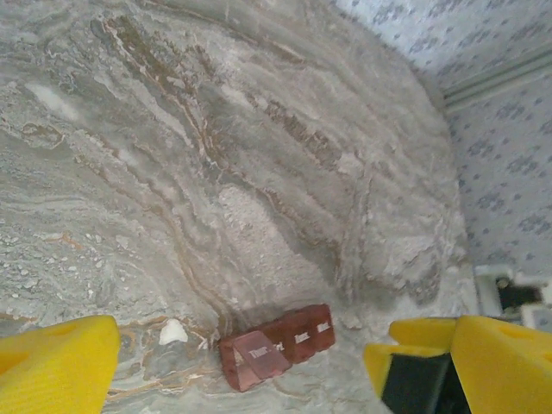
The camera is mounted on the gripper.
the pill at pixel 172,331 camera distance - 25 cm
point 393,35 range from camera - 57 cm
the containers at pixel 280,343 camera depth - 28 cm
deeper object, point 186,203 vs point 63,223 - point 186,203
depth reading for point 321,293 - 36 cm
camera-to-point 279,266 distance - 33 cm
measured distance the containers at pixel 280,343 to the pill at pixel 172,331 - 9 cm
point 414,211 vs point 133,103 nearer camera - point 133,103
